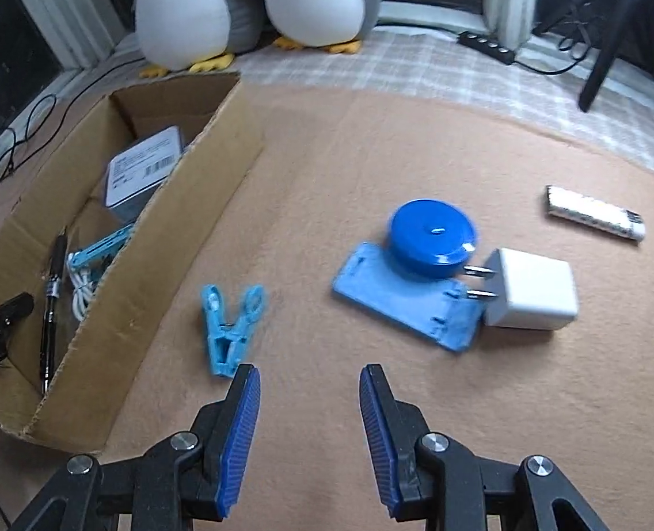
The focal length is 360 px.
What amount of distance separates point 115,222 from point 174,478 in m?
0.245

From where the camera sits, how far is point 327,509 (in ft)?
0.448

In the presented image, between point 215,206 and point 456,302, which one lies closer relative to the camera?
point 456,302

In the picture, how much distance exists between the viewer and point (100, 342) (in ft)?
0.471

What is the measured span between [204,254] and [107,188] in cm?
10.0

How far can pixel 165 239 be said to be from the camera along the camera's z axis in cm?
17.8

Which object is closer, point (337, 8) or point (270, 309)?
point (270, 309)

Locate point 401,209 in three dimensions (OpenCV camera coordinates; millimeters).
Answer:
(42, -32, 197)

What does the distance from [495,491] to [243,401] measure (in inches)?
2.81

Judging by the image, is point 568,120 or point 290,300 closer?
point 290,300

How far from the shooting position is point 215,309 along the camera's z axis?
185mm

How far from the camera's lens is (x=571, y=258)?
0.596 feet

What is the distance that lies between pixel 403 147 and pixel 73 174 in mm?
280

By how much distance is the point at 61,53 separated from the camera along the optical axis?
0.463m

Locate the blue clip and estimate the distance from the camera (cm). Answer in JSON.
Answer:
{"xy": [216, 331], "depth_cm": 17.7}

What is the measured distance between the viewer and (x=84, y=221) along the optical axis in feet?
0.844

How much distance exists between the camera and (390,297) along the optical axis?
0.182 metres

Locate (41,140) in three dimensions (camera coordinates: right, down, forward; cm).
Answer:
(-43.6, -20.2, 39.1)
